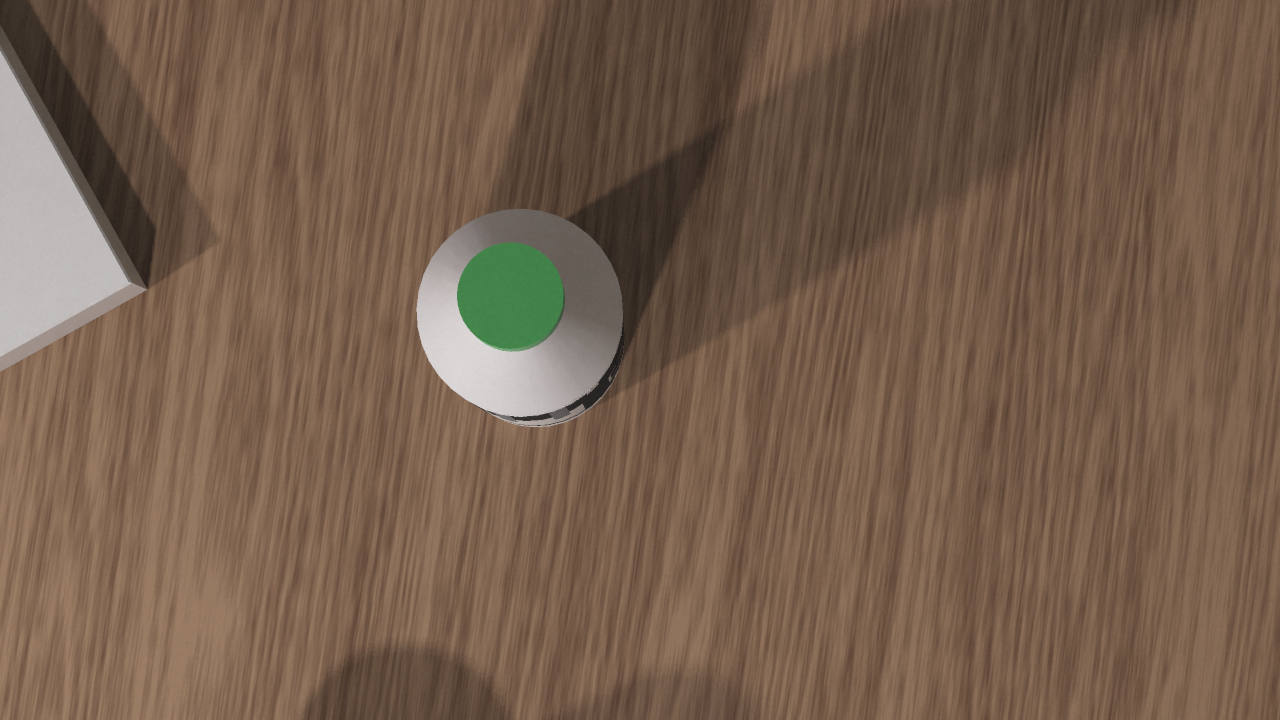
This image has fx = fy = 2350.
Query: What is the distance between the camera and the spot at (x=35, y=126)?
Result: 81.9 centimeters
Query: What is the distance between the camera and the bottle seen at (x=523, y=317)?
Result: 65.9 centimeters
Query: What is the distance between the camera and the spot at (x=84, y=241)?
Result: 81.7 centimeters
